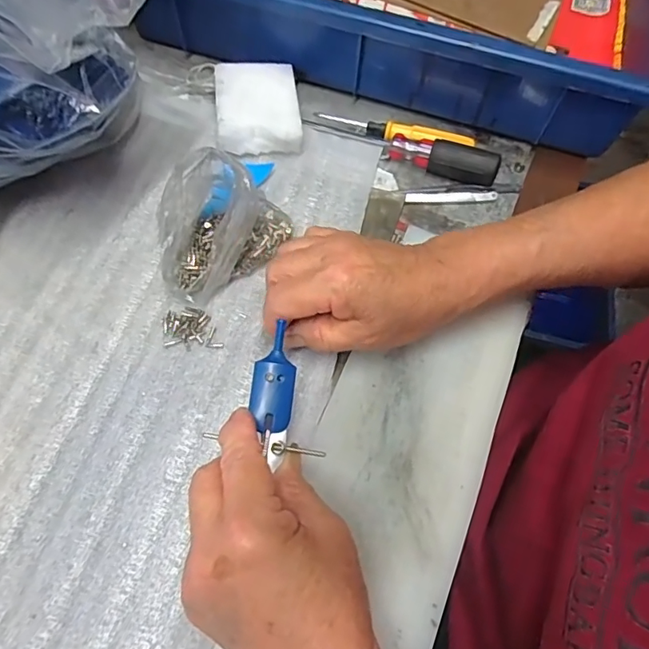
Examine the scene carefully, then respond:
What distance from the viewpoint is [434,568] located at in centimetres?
24.9

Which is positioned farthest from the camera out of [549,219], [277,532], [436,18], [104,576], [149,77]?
[436,18]

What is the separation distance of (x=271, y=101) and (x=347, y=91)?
0.247 feet

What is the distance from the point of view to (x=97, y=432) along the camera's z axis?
275 mm

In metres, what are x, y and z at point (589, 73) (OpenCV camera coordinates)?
(0.171, -0.162, 0.324)

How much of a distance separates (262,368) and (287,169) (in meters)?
0.175

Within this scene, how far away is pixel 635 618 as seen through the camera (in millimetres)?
174

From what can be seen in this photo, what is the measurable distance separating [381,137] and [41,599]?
0.359 meters

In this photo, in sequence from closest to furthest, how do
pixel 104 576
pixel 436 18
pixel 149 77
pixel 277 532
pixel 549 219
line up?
pixel 277 532
pixel 104 576
pixel 549 219
pixel 149 77
pixel 436 18

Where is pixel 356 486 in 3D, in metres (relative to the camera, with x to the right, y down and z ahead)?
(0.017, 0.086, 0.266)

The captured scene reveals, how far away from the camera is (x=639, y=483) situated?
0.623 feet

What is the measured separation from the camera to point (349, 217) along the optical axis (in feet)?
1.132

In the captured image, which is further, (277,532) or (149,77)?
(149,77)

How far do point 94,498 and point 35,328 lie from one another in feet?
0.360

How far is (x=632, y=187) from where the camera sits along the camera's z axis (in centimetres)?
28.6

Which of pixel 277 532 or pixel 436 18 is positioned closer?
pixel 277 532

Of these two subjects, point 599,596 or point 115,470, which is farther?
point 115,470

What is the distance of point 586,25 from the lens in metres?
0.483

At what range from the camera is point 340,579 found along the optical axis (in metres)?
0.193

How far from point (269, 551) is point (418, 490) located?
4.24 inches

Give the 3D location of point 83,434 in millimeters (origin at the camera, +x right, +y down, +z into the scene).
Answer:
(-132, 60, 274)

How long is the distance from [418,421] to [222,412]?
111mm

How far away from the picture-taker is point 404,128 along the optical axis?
382 millimetres
